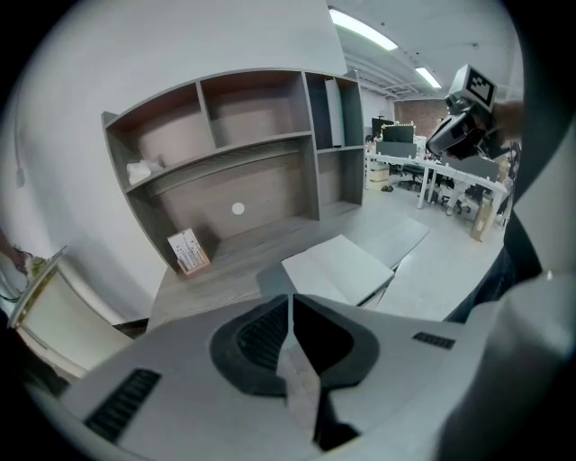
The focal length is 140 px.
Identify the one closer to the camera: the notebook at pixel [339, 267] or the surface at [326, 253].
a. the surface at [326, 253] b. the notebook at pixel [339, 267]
b.
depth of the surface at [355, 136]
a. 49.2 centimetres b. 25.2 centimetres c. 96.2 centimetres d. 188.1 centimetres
a.
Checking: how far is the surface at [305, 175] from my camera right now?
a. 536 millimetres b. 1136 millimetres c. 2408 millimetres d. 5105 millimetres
a.
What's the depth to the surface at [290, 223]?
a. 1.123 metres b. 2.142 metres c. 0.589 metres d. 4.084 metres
c.
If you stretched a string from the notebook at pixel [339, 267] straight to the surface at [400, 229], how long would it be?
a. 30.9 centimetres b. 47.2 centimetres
a.
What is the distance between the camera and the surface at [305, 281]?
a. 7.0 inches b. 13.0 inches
b.
